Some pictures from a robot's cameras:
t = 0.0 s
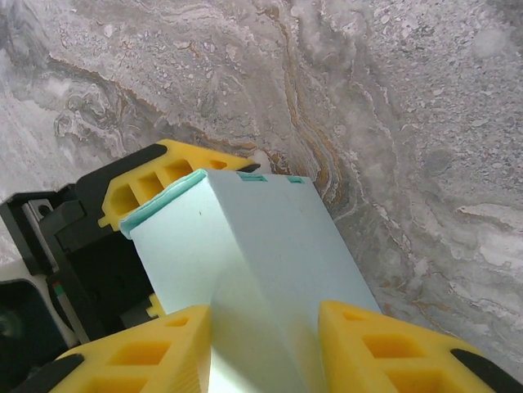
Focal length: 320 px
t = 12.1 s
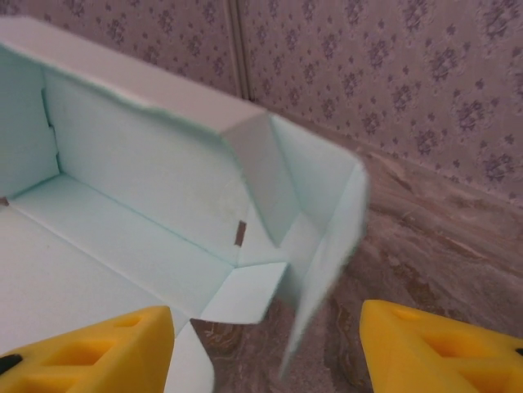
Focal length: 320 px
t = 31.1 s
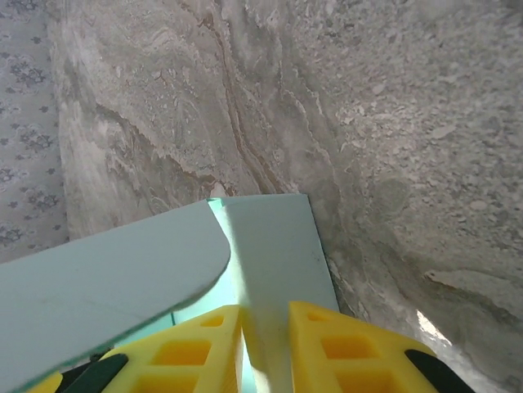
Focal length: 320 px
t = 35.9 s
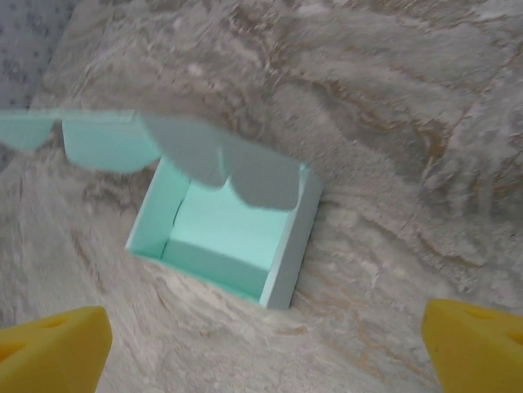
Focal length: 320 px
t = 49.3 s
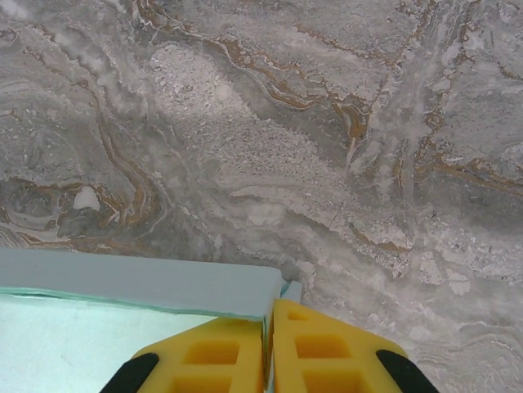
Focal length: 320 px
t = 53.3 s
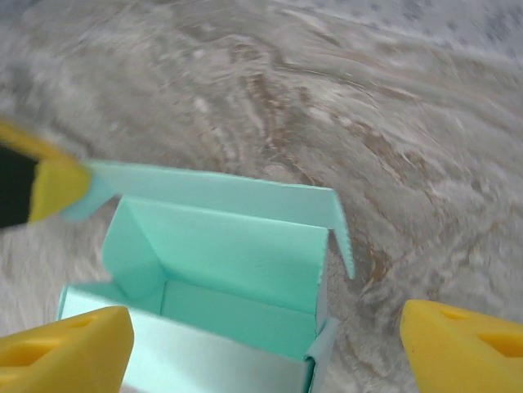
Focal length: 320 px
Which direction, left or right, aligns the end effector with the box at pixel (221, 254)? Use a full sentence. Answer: To reach the box at pixel (221, 254), the hand has to go left.
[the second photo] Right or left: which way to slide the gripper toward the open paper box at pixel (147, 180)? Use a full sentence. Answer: To reach the open paper box at pixel (147, 180), the hand has to go left.
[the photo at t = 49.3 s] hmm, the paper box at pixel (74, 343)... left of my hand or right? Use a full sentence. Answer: In the photo, the paper box at pixel (74, 343) is found to the left of the gripper.
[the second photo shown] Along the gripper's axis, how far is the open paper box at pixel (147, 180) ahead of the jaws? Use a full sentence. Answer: The axial distance from the jaws to the open paper box at pixel (147, 180) is 4.2 inches.
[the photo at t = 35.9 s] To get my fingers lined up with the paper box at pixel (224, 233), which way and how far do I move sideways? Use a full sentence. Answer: Lining my fingers up with the paper box at pixel (224, 233) takes a sideways move of 1.4 inches left.
